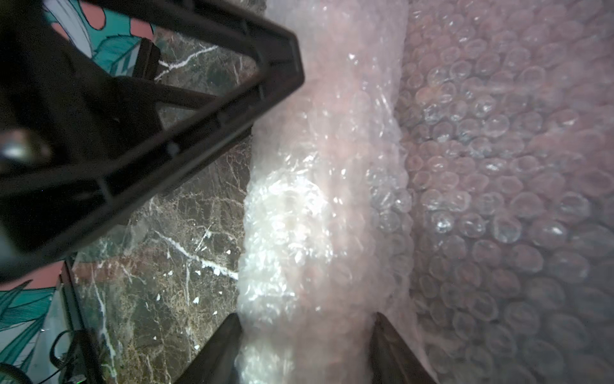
L/R of the bubble wrap located at (506, 104) w.r.t. gripper: Right.
fingertip advance needed to reach the bubble wrap located at (506, 104): 4 cm.
the bubble wrap located at (506, 104) up/down offset (gripper frame): 8 cm up.
